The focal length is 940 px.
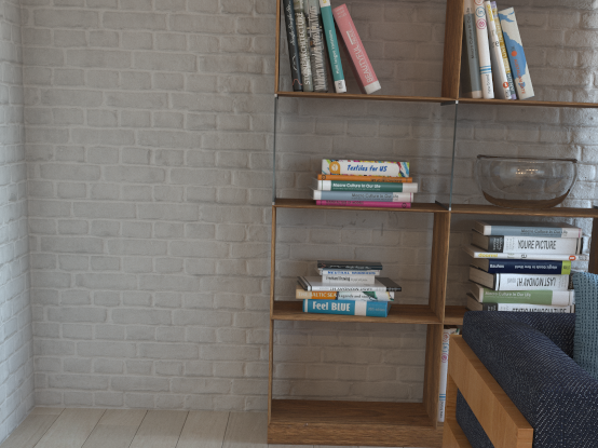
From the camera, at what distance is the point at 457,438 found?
3.00 meters

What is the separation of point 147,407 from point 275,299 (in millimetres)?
730

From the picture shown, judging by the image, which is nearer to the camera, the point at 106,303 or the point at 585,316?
the point at 585,316

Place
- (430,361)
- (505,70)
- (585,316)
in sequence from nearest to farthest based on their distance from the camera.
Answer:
(585,316), (505,70), (430,361)

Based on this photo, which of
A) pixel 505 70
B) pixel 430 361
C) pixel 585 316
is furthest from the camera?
pixel 430 361

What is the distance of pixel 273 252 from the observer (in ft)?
11.6

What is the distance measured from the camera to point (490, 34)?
139 inches

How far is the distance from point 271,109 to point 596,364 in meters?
1.72

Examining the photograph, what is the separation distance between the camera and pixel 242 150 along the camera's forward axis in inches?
154

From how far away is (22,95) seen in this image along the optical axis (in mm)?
3852

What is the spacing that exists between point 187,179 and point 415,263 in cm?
100

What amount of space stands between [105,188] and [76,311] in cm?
53

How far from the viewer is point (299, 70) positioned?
3543 mm

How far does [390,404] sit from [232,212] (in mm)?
1038

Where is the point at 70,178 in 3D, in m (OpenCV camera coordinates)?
(-0.93, -0.18, 3.91)

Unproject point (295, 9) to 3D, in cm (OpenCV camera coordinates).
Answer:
(-1, -77, 353)

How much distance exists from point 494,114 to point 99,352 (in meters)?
1.92

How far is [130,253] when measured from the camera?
12.9ft

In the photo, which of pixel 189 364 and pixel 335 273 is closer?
pixel 335 273

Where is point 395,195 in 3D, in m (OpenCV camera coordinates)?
(0.37, -0.10, 3.58)

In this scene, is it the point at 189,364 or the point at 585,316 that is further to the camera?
the point at 189,364

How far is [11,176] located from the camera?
369 centimetres

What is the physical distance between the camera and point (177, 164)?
12.8 feet
